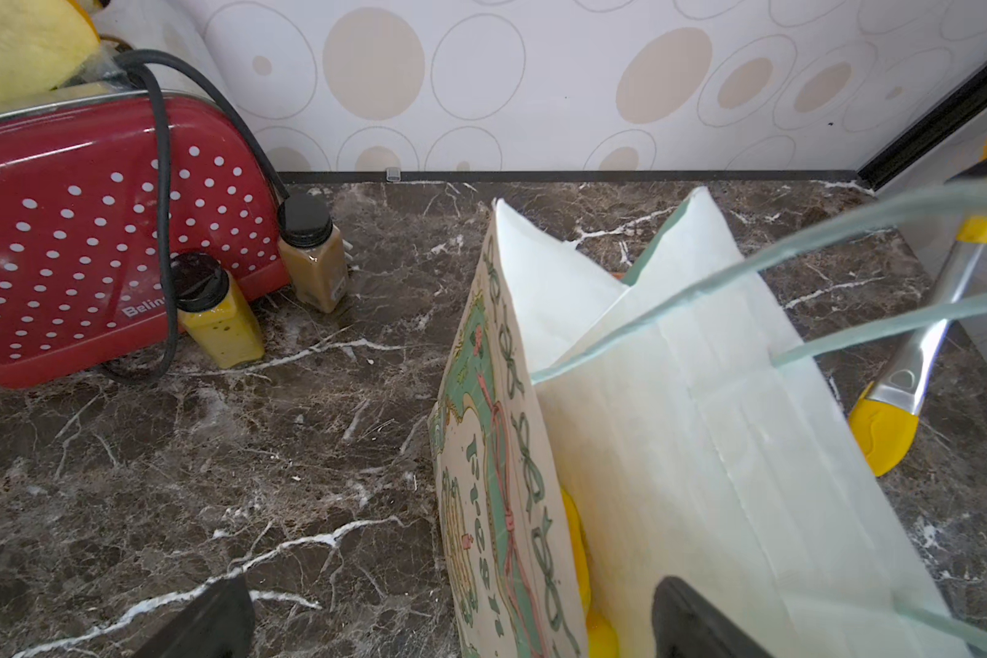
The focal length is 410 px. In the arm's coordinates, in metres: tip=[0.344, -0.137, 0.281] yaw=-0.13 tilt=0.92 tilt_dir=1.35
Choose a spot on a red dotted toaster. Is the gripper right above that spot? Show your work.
Red dotted toaster: pixel (11, 209)
Where the gripper would land: (406, 584)
Gap right in the image ≈ -0.245 m
Gap up in the image ≈ 0.188 m
Image right, in the arm's axes = (cos(yaw), sin(yaw)) = (cos(-0.13), sin(-0.13)) = (0.992, -0.130)
Image up, in the arm's axes = (-sin(yaw), cos(yaw)) = (0.130, 0.992)
Move = gap right × image right + gap up × image up = -0.245 × (0.992, -0.130) + 0.188 × (0.130, 0.992) = (-0.219, 0.218) m
Goal = tip + move = (0.344, -0.137) + (-0.219, 0.218) = (0.125, 0.081) m
Distance to move = √((-0.219)² + 0.218²) = 0.309 m
Lined up (within 0.02 m)? 0.309 ≥ 0.02, so no
